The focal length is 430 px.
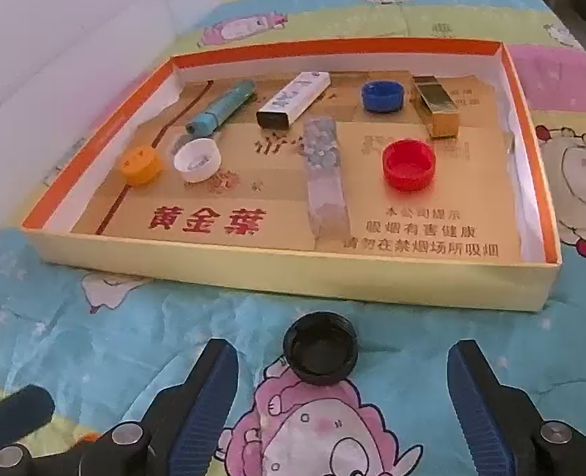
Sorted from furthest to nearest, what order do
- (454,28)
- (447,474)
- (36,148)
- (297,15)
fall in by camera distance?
(297,15)
(454,28)
(36,148)
(447,474)

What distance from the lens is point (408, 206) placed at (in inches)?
8.89

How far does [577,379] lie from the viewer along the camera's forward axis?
14.3 centimetres

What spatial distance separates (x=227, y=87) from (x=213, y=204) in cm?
16.0

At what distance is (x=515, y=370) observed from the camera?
15.4cm

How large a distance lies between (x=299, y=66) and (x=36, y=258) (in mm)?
261

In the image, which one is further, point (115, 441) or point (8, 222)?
point (8, 222)

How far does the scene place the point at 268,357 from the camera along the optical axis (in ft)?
0.61

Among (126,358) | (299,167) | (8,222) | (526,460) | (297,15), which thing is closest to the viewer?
(526,460)

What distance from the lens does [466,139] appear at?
253mm

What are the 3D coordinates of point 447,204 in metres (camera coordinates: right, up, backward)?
(0.083, 0.018, -0.222)

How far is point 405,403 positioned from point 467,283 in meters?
0.06

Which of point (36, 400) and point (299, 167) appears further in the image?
point (299, 167)

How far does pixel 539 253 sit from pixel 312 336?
0.11 meters

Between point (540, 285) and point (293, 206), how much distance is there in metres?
0.14

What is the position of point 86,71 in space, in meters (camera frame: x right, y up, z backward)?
(-0.227, 0.176, -0.404)

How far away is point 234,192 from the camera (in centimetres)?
26.2

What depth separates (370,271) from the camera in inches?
6.84

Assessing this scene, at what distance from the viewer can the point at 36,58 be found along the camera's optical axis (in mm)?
337

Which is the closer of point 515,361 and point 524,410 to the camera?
point 524,410

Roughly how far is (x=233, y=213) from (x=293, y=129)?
0.259 ft

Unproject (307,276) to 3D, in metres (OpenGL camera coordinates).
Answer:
(0.006, -0.017, -0.188)

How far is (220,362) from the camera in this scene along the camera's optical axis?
0.356ft
